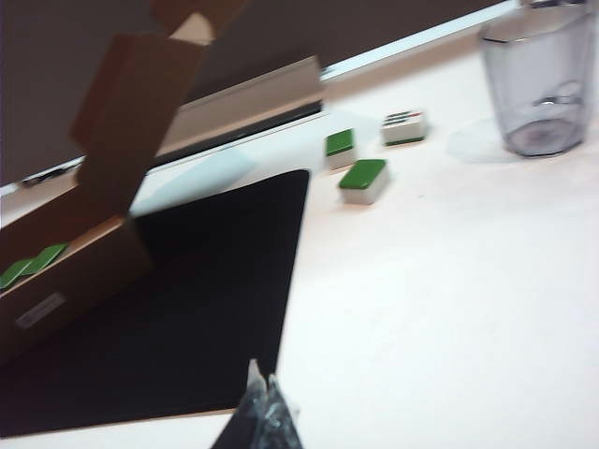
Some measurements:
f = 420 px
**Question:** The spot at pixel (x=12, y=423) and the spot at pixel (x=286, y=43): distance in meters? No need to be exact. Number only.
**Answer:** 0.60

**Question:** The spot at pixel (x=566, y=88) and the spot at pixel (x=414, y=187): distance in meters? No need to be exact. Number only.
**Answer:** 0.13

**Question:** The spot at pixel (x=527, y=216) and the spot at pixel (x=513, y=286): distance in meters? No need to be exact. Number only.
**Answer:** 0.07

